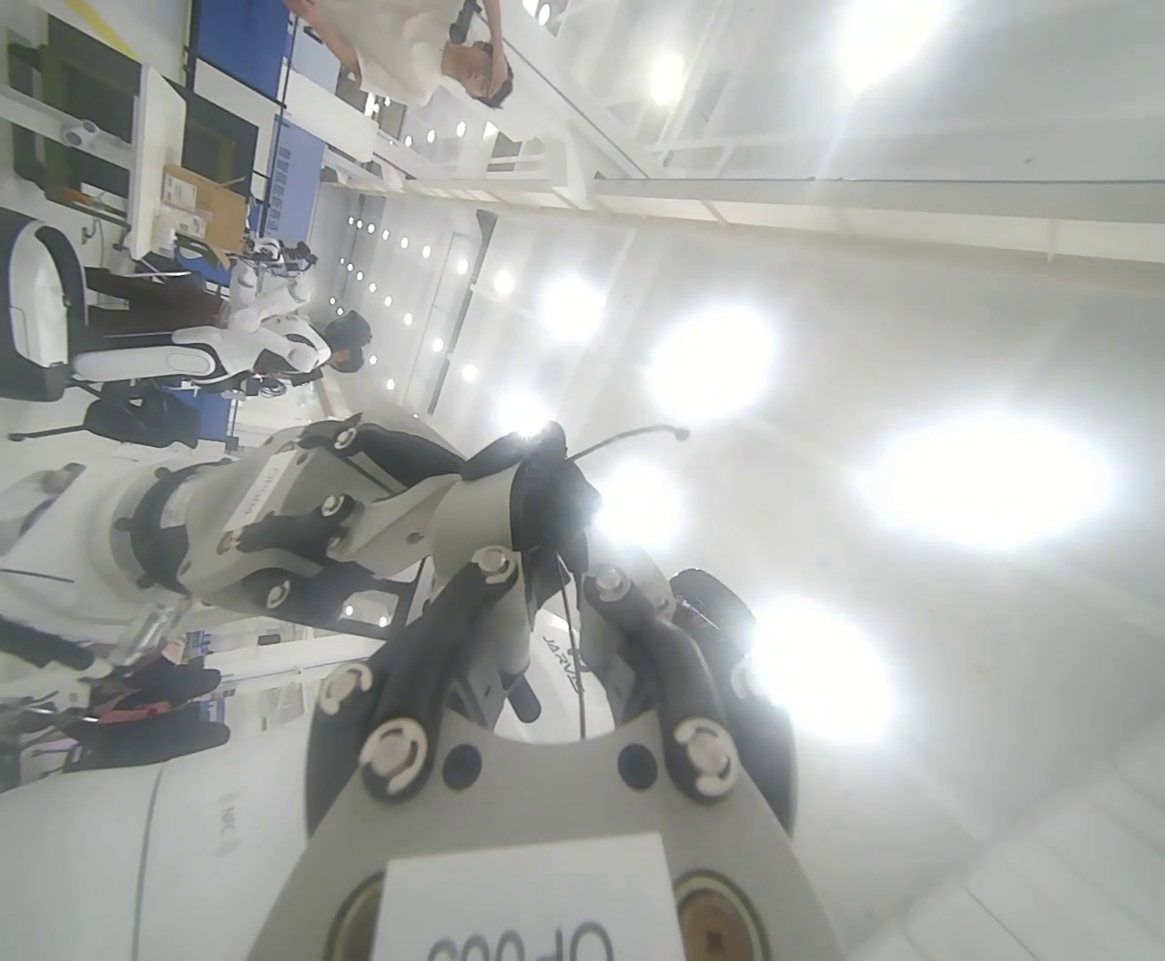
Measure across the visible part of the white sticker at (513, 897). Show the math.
Actual span ≈ 3.5 cm
Opposite edges: (382, 897), (673, 897)
Span in pixels = 673 − 382 = 291 px
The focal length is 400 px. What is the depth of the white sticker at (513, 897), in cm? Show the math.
Distance = focal length × actual span / span in pixels = 400 × 3.5 / 291 = 4.8 cm
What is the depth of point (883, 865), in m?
2.925
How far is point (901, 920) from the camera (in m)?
2.868
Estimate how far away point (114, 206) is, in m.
2.266
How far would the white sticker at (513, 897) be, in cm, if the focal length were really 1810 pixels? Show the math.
Distance = focal length × actual span / span in pixels = 1810 × 3.5 / 291 = 21.8 cm
